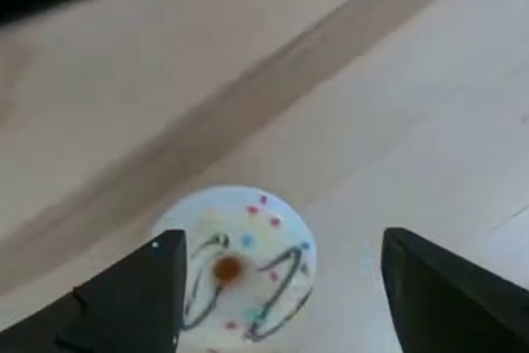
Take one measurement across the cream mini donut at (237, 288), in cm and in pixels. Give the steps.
Physical size: about 4.8 cm
Opposite edges: (221, 187), (261, 340)
Size in pixels = sqrt((261 - 221)^2 + (340 - 187)^2) = 158 px
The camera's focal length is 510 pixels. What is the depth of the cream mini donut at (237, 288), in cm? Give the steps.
Depth = focal length * physical size / size in pixels = 510 * 4.8 / 158 = 15.5 cm
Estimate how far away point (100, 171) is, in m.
0.136
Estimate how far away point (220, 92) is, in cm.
13.4
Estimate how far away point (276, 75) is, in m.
0.134
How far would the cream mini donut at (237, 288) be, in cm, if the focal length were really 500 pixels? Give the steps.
Depth = focal length * physical size / size in pixels = 500 * 4.8 / 158 = 15.2 cm
